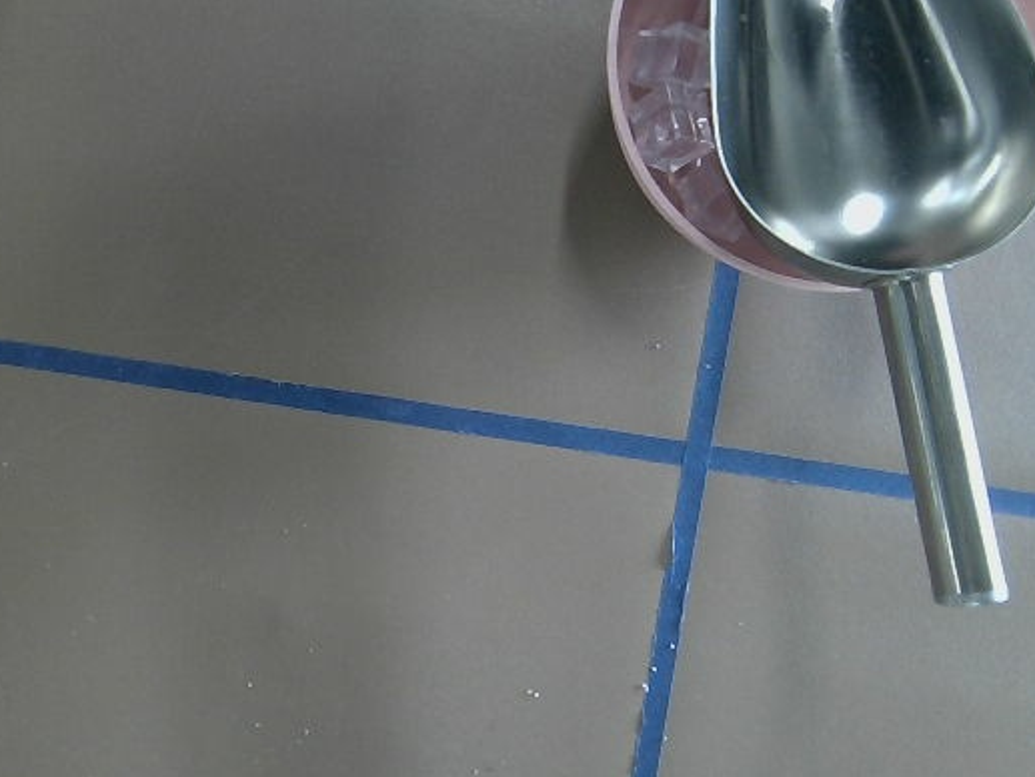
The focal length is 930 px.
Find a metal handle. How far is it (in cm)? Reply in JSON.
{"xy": [951, 491], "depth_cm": 26.0}
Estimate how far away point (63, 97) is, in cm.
36.4
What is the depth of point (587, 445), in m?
0.367
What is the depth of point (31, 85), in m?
0.364
